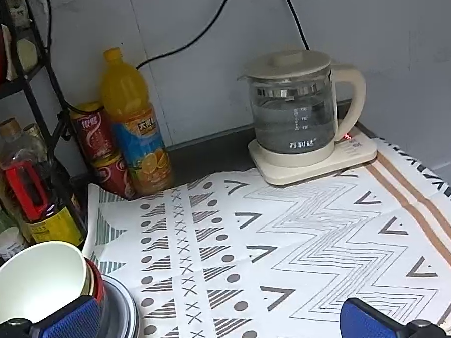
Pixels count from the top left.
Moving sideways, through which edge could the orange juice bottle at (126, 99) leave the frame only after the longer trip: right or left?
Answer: right
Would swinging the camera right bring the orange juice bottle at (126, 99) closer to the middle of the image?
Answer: no
